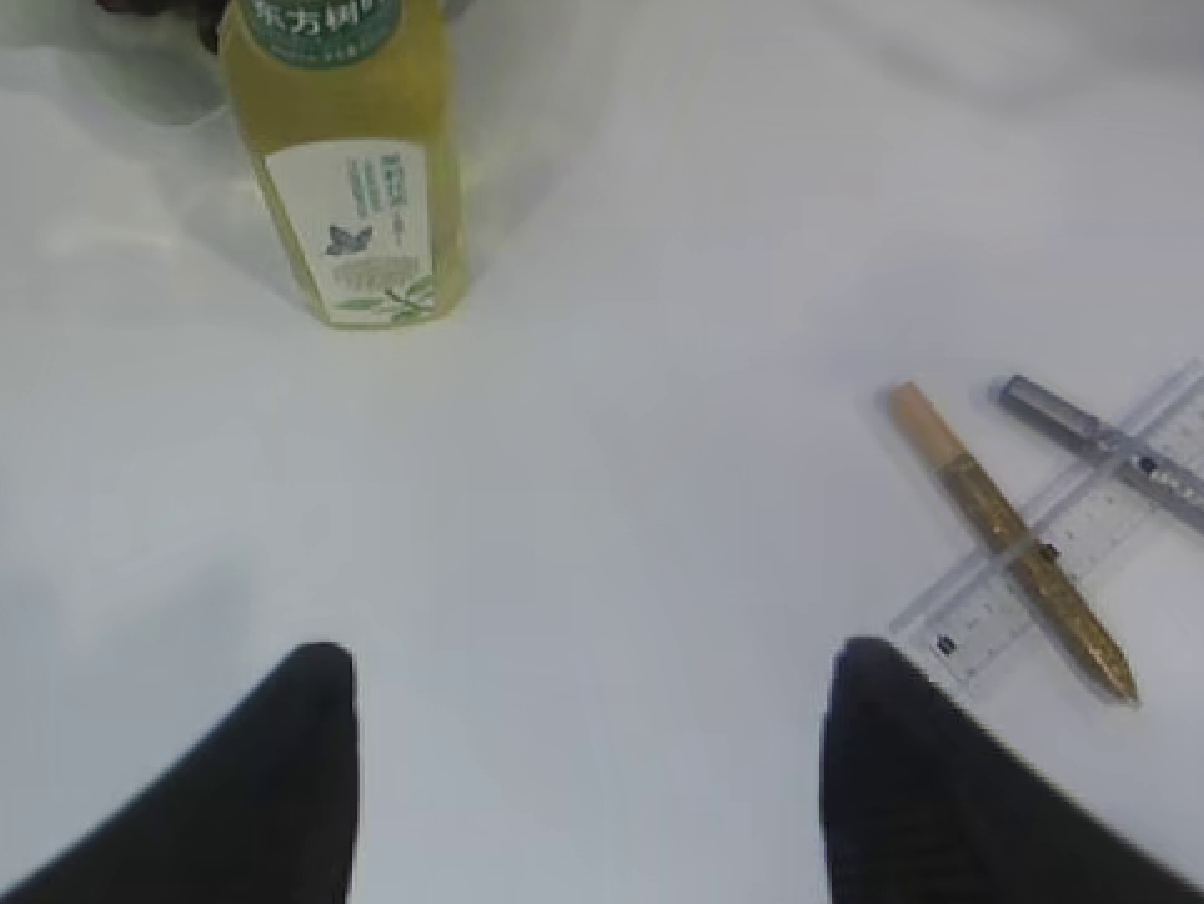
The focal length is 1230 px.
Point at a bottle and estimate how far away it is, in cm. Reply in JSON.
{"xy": [333, 43], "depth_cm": 30.6}
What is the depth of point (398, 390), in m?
0.441
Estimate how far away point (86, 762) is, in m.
0.392
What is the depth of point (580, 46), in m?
0.497
